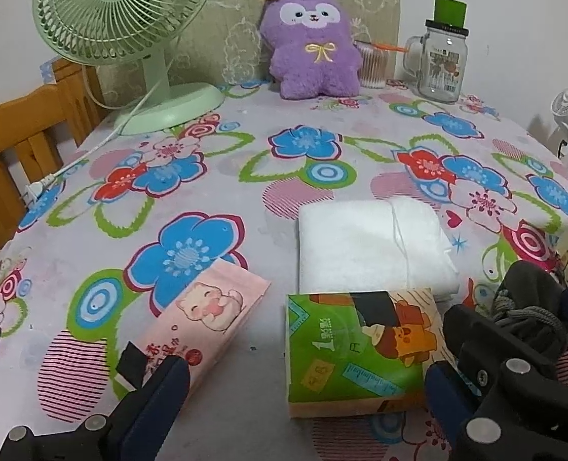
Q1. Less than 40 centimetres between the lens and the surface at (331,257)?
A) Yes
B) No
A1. A)

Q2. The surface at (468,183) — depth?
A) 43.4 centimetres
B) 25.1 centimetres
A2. B)

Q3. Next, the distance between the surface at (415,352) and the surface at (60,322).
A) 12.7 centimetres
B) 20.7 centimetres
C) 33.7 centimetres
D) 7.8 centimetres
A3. B)

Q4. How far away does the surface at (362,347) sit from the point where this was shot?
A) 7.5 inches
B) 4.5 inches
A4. B)

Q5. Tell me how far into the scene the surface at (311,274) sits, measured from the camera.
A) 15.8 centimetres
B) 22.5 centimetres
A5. A)

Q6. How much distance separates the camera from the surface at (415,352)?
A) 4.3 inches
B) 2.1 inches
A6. A)

